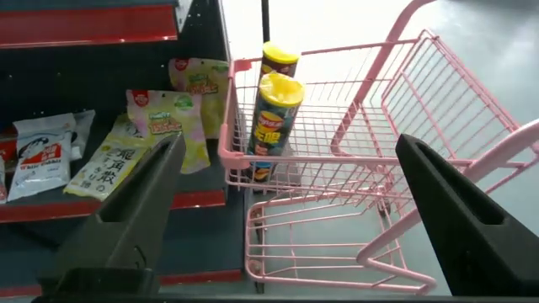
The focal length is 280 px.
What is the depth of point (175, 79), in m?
0.708
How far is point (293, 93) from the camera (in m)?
0.408
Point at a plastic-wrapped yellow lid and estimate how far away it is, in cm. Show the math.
Location: (281, 88)
Endpoints: (260, 83), (303, 97)
Apparent size = √((303 - 260)² + (97 - 83)²) = 45 px
True size ≈ 6.6 cm
Distance = focal length × true size / apparent size = 280 × 6.6 / 45 = 41.1 cm
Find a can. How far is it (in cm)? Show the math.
Location: (280, 60)
Endpoints: (262, 60), (296, 64)
Apparent size = √((296 - 262)² + (64 - 60)²) = 34 px
True size ≈ 6.2 cm
Distance = focal length × true size / apparent size = 280 × 6.2 / 34 = 51.1 cm
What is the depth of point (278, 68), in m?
0.492
